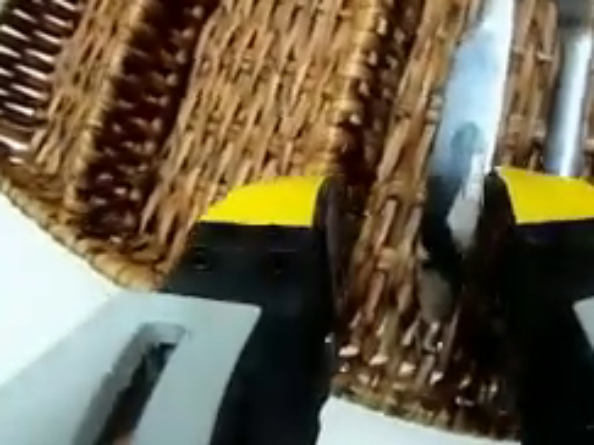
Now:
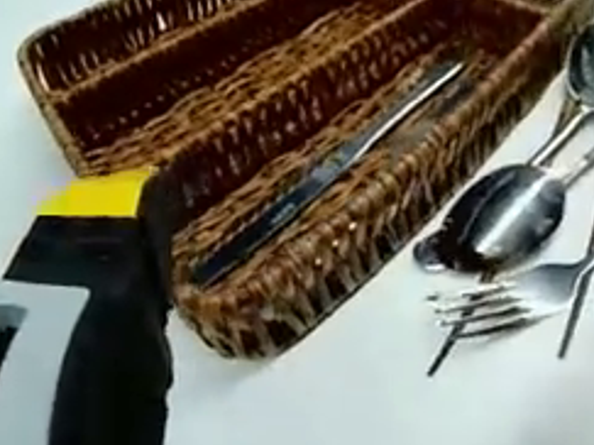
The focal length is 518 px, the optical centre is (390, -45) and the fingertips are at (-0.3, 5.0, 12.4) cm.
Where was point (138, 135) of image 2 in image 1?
[181, 150]
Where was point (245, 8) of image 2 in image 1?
out of view
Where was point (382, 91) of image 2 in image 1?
out of view
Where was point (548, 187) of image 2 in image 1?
out of view
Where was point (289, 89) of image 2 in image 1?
out of view
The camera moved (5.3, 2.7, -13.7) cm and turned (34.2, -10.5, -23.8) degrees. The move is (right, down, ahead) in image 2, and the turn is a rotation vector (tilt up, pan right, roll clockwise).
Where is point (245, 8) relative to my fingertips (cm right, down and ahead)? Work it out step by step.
Match in image 1: out of view, so can't triangulate
Estimated depth ≈ 32.5 cm
Right of the camera ≈ -9.4 cm
Down from the camera ≈ 3.4 cm
From the fingertips = (right, down, depth) - fingertips = (-9.4, 3.4, 32.5) - (-0.3, 5.0, 12.4) = (-9.1, -1.6, 20.1) cm
Between the fingers? no
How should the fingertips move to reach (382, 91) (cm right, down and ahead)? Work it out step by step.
Match in image 1: out of view, so can't triangulate
Estimated depth ≈ 30.9 cm
Right of the camera ≈ -0.5 cm
Down from the camera ≈ 8.3 cm
From the fingertips = (right, down, depth) - fingertips = (-0.5, 8.3, 30.9) - (-0.3, 5.0, 12.4) = (-0.2, 3.3, 18.5) cm
Between the fingers? no
